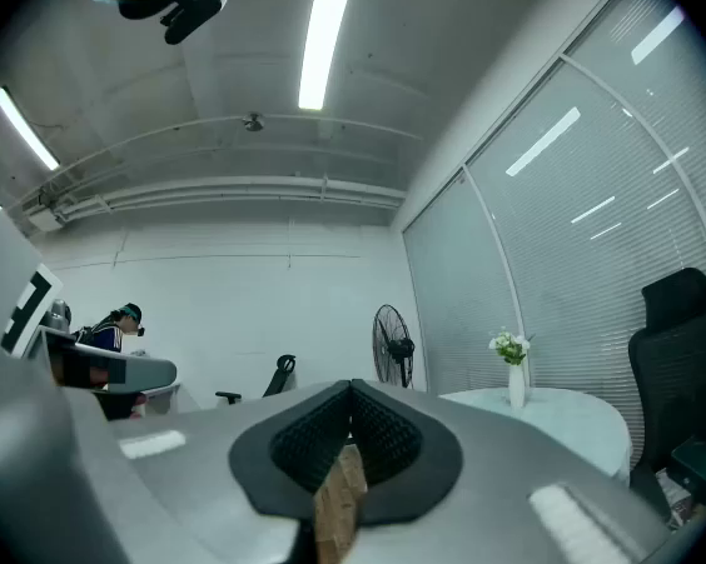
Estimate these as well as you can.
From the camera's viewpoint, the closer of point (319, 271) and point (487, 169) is point (487, 169).
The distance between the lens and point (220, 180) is 1.61 m.
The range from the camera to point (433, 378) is 1.71 m.
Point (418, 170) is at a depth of 1.93 m.
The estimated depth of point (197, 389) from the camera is 1.46 m.
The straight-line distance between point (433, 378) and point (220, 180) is 3.00 m.
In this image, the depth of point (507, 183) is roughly 0.98 m.
